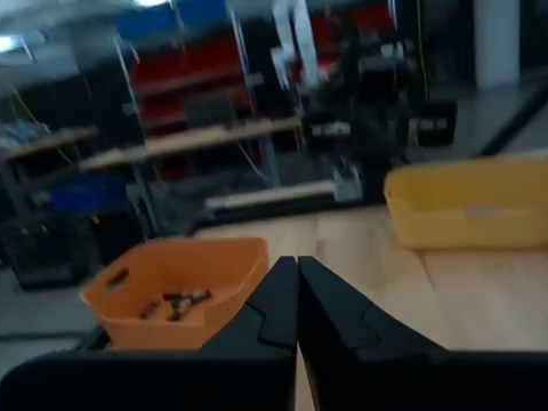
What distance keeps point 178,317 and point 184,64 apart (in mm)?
3658

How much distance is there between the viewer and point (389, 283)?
0.447 meters

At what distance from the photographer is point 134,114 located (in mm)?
3856

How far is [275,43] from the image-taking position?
352.0 centimetres

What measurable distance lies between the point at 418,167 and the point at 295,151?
3347 millimetres

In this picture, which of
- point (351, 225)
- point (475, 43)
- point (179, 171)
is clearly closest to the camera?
point (351, 225)

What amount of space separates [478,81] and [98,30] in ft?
14.180

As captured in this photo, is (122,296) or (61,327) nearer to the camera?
(122,296)

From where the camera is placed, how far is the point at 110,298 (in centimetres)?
43.8

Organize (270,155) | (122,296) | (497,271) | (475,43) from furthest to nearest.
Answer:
(475,43)
(270,155)
(122,296)
(497,271)

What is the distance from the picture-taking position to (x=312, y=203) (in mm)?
720

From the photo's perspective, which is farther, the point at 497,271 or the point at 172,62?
the point at 172,62

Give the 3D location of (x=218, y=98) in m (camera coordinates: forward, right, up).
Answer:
(3.414, -0.516, 0.987)

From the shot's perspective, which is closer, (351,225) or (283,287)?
(283,287)

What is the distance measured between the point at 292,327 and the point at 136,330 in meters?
0.374

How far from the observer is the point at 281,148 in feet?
12.680

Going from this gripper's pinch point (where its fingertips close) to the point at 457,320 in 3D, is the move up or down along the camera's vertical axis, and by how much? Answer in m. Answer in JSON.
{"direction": "down", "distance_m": 0.093}

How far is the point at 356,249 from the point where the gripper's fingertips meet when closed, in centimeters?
45.1

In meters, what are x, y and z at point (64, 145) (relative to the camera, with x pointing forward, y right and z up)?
(3.659, -2.131, 0.608)

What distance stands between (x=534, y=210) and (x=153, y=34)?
12.960ft

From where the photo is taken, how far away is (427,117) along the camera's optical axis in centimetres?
47.6

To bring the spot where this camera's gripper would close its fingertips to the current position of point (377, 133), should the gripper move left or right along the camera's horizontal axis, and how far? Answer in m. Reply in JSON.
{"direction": "right", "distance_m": 0.120}

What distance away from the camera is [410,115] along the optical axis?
476 millimetres

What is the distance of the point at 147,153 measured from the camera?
3009 mm

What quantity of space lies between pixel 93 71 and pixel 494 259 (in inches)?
165.05

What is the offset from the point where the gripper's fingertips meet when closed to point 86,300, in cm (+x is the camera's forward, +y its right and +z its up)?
(28.8, -21.4, -8.5)

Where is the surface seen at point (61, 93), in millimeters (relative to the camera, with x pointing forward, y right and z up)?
(3791, -2245, 1183)
